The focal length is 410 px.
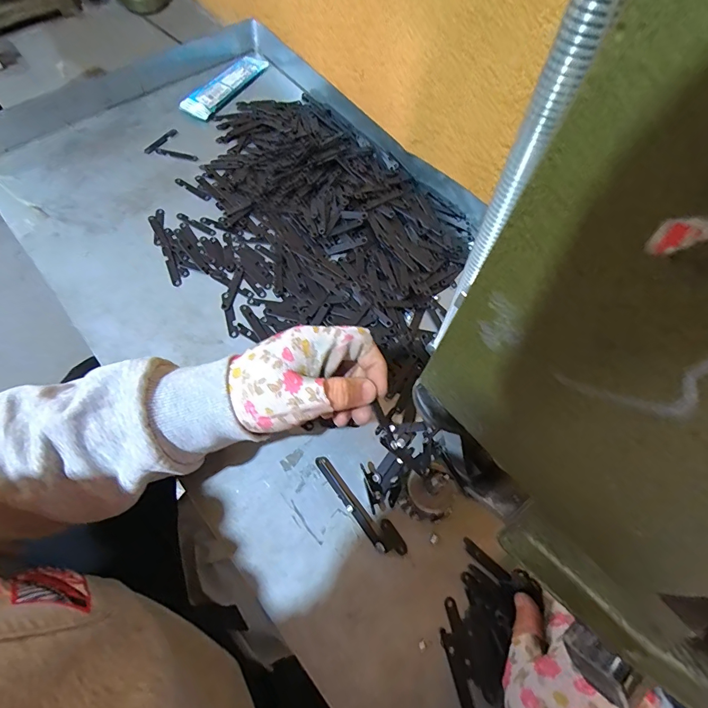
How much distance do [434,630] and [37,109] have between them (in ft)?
2.271

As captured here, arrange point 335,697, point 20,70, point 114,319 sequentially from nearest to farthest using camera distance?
point 335,697 < point 114,319 < point 20,70

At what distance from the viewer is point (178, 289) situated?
41.0cm

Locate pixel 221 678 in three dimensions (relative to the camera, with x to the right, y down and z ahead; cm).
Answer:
(-10.1, 24.6, 30.9)

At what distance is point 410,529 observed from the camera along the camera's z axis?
1.083 ft

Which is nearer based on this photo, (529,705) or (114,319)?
(529,705)

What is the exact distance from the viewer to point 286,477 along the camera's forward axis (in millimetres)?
338

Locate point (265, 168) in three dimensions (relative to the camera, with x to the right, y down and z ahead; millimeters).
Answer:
(-105, -219, 479)

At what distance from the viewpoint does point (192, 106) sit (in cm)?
51.8

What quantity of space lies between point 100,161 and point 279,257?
0.260m

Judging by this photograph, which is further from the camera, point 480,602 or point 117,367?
point 480,602

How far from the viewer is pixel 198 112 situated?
20.26 inches

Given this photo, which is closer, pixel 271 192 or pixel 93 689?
pixel 93 689

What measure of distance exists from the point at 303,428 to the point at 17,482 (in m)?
0.196

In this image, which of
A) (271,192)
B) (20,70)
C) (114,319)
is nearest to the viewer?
(114,319)

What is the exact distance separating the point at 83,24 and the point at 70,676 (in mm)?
2584

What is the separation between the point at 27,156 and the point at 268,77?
317mm

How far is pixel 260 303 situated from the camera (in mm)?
408

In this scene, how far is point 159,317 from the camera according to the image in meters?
0.387

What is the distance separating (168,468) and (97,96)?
0.500m

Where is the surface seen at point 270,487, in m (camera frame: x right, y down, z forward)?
(-0.069, 0.110, 0.333)

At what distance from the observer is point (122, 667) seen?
23.5cm

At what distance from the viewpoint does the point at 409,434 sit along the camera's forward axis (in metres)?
0.359
